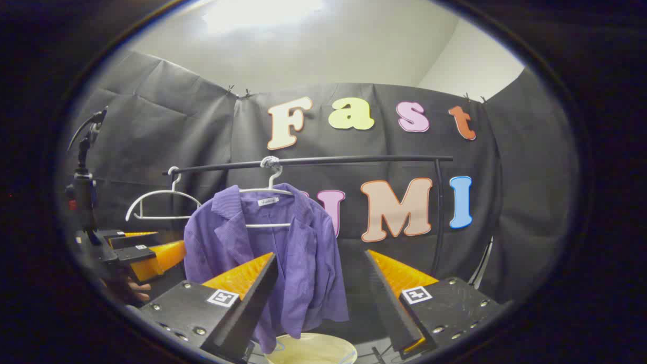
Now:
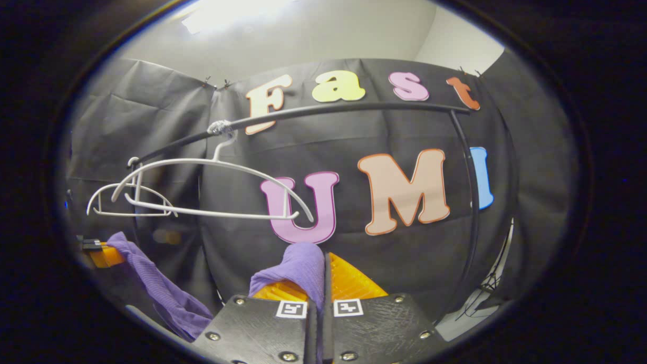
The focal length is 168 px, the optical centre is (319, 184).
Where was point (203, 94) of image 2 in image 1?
[227, 102]
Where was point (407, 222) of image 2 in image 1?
[395, 234]
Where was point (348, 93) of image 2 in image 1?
[360, 122]
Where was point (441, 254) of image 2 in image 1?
[421, 261]
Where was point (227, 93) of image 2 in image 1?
[248, 102]
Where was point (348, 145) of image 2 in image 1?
[354, 170]
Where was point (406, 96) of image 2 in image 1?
[408, 128]
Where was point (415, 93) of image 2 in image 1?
[417, 124]
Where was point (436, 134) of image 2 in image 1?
[428, 165]
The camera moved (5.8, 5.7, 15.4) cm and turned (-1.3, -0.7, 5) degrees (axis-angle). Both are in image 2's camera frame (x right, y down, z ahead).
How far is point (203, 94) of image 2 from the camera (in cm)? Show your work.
In image 1: (227, 102)
Lens distortion: too large to triangulate
Depth by eye ≈ 67.3 cm
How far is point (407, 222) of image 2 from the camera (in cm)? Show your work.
In image 1: (395, 234)
Lens distortion: too large to triangulate
Depth by eye ≈ 53.4 cm
